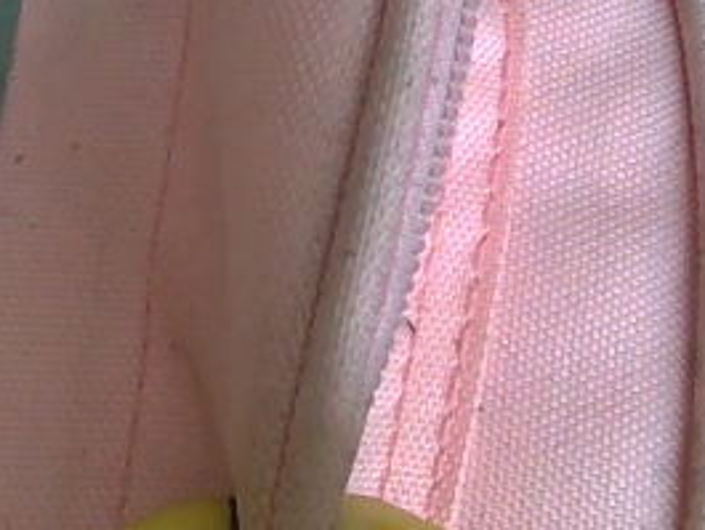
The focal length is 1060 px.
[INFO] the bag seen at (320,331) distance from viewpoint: 8.1 centimetres
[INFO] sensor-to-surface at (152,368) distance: 10.1 centimetres
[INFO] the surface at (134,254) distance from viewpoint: 10.4 centimetres
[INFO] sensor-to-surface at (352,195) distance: 8.3 centimetres
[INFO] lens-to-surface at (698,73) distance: 12.4 centimetres
